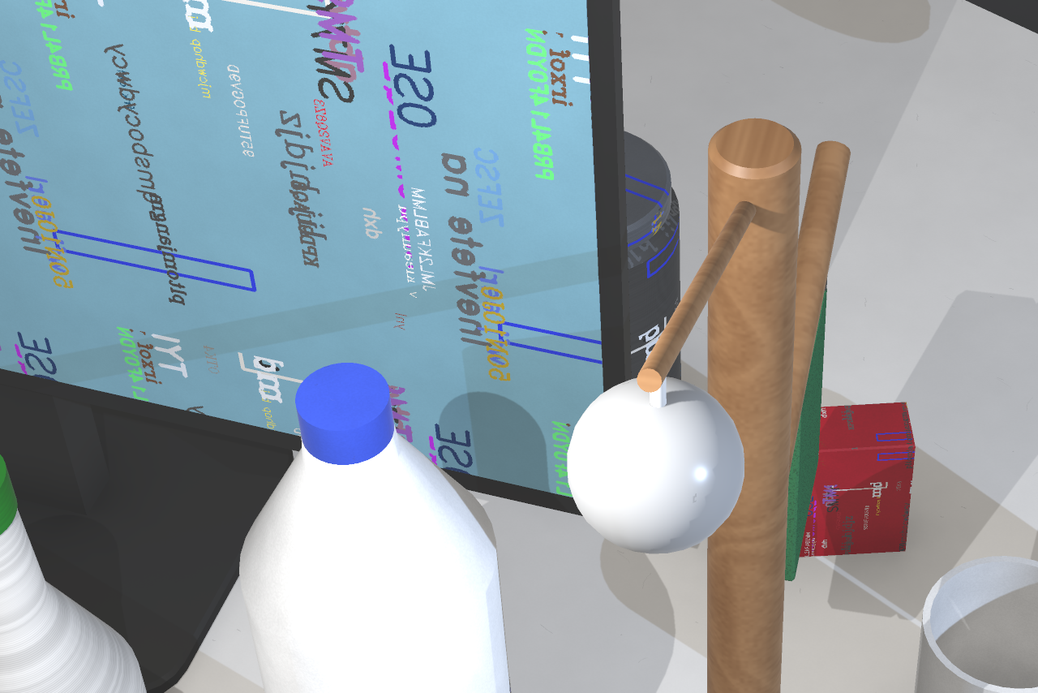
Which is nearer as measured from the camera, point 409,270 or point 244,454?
point 409,270

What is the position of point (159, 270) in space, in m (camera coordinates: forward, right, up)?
(0.941, -0.147, 0.031)

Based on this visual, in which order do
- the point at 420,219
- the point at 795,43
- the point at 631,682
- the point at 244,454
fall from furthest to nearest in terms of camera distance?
the point at 795,43
the point at 244,454
the point at 631,682
the point at 420,219

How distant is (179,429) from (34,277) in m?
0.185

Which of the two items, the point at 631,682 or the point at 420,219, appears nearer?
the point at 420,219

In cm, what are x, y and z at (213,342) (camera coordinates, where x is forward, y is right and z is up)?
(96.2, -12.8, 0.2)

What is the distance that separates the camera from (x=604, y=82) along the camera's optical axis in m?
0.791

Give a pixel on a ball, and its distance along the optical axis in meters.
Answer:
(655,467), 0.496 meters

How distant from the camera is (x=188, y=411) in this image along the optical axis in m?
1.001

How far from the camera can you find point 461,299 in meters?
0.891

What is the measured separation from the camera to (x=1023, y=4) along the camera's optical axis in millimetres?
1115

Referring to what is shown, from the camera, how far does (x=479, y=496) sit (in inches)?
43.71

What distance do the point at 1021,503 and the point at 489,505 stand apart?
0.828 ft

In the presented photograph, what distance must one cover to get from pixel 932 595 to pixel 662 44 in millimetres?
510

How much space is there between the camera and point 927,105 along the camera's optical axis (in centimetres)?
130.0

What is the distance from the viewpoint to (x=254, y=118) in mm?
861

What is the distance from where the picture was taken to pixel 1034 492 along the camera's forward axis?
3.582ft

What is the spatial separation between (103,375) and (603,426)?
539mm
